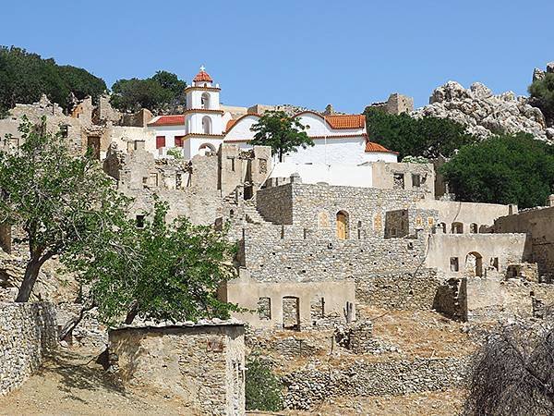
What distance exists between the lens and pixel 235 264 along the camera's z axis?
34656 mm

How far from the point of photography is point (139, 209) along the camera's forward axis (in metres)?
39.6

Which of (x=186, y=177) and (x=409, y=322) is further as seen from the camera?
(x=186, y=177)

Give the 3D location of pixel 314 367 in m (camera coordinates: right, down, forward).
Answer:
(1.14, 4.85, 29.50)

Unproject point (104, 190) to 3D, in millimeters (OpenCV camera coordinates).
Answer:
(-4404, -437, 24781)

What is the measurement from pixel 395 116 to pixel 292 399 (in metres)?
53.8

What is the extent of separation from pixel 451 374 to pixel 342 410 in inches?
175

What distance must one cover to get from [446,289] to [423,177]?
15799mm

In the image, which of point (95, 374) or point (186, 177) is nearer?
point (95, 374)

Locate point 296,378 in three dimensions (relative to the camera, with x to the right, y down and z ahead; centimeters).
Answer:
(59, 509, 2895)

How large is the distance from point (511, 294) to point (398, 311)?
4.23 meters

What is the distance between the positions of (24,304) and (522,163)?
139ft

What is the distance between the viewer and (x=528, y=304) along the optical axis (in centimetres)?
3619

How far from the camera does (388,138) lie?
235 feet

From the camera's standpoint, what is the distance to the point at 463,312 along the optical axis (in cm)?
3525

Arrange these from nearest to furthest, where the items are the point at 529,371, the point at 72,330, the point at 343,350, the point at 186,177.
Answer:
the point at 529,371
the point at 72,330
the point at 343,350
the point at 186,177

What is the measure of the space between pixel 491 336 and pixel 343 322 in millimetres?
9368

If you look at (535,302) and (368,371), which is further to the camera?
(535,302)

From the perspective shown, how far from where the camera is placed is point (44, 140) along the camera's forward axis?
78.8 ft

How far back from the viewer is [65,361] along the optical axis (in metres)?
23.0

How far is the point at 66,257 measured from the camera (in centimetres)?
2333

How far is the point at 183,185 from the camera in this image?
47312 mm

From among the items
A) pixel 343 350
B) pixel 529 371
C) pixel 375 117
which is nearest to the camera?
pixel 529 371
